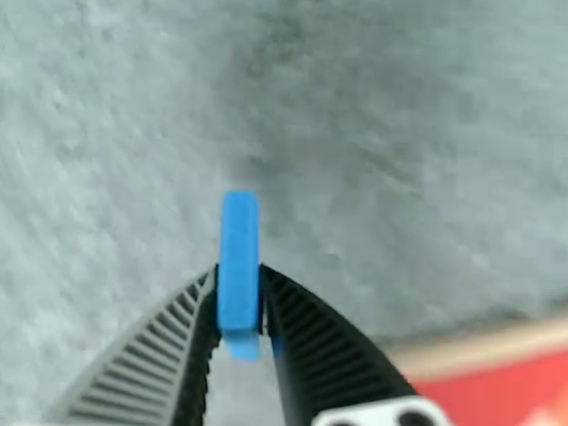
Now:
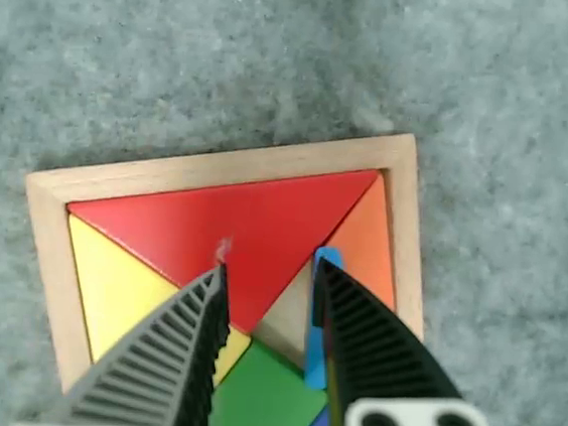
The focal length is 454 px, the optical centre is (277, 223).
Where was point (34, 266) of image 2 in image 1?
out of view
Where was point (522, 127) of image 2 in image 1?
out of view
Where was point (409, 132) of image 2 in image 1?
out of view
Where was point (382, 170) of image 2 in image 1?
out of view
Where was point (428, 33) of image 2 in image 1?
out of view
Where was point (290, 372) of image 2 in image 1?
out of view
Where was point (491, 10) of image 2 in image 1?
out of view
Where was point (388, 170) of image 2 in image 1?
out of view
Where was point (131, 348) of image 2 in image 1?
on the gripper
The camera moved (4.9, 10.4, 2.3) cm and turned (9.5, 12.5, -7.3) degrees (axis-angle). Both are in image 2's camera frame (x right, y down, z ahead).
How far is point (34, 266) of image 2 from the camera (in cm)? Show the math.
Same point in image 1: out of view, so can't triangulate
Depth by eye ~ 14.5 cm
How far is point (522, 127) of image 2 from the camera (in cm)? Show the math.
Same point in image 1: out of view, so can't triangulate
Depth by eye ~ 17.2 cm
